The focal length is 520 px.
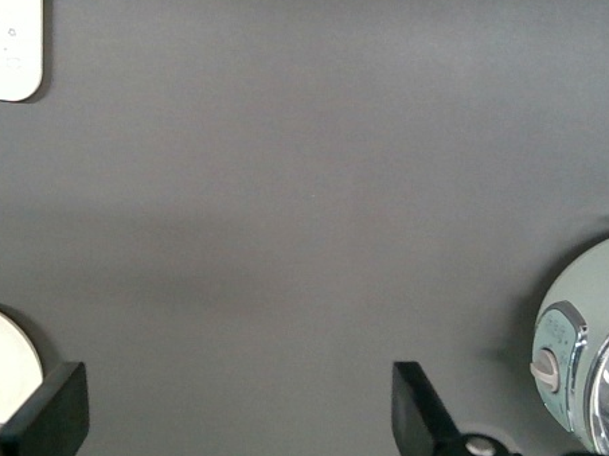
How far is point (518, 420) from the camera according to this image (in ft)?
2.071

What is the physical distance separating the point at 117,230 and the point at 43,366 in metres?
0.214

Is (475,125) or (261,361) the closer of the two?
(475,125)

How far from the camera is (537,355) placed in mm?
541

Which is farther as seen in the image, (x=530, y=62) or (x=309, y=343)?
(x=309, y=343)

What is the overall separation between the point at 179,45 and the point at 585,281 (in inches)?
18.62

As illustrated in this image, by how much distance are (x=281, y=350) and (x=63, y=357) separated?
0.276 meters

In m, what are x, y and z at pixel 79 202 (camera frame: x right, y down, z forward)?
(-0.262, -0.030, 0.588)

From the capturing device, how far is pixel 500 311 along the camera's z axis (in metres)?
0.598

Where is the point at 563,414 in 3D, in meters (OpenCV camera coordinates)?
(0.242, 0.175, 0.515)

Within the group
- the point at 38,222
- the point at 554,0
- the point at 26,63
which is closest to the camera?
the point at 554,0

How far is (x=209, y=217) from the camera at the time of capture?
0.585 meters

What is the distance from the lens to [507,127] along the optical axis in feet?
1.789

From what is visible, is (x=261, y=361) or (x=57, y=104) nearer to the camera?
(x=57, y=104)

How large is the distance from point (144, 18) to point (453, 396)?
548 millimetres

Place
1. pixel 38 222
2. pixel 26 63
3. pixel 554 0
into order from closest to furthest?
pixel 554 0, pixel 26 63, pixel 38 222

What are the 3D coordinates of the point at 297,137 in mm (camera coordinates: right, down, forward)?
(-8, -97, 557)

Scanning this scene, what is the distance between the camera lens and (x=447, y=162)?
0.557m

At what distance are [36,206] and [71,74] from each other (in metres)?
0.162

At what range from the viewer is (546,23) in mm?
517

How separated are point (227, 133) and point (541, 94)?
325 mm

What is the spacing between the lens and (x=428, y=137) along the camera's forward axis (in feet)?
1.810

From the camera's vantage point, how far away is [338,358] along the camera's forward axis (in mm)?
622
